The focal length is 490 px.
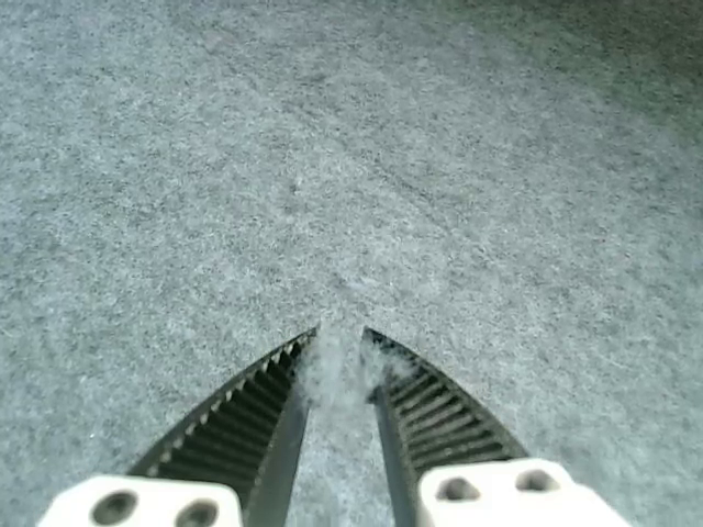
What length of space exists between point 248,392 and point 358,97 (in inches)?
7.72

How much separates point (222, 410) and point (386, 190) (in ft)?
0.504

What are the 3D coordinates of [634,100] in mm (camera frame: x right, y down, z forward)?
(162, -94, 285)

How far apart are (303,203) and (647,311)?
0.156 m

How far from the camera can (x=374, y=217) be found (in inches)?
8.82

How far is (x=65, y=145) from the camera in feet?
0.746

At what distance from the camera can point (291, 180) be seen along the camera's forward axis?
23.1 centimetres

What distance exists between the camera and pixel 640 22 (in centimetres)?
32.5

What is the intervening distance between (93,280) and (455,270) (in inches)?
5.79

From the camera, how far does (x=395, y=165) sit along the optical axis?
241 mm

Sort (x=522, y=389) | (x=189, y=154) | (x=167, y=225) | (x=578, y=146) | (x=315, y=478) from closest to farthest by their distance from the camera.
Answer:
(x=315, y=478) < (x=522, y=389) < (x=167, y=225) < (x=189, y=154) < (x=578, y=146)

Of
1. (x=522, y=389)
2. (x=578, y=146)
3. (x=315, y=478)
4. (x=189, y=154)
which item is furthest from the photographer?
(x=578, y=146)

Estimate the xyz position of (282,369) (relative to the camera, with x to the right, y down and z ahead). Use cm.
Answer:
(-1.6, 2.5, 11.8)

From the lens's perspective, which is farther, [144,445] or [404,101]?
[404,101]

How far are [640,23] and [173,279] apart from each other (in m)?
0.334

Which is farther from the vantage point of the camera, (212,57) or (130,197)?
(212,57)

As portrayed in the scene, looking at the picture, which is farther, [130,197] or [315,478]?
[130,197]

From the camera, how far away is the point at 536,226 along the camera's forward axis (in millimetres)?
230

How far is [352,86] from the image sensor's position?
0.876 ft

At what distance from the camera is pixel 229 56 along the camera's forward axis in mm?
269

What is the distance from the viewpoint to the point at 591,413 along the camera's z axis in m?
0.187

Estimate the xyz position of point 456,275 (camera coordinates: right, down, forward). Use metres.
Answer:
(0.045, 0.005, 0.213)

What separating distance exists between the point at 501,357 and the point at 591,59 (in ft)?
0.687
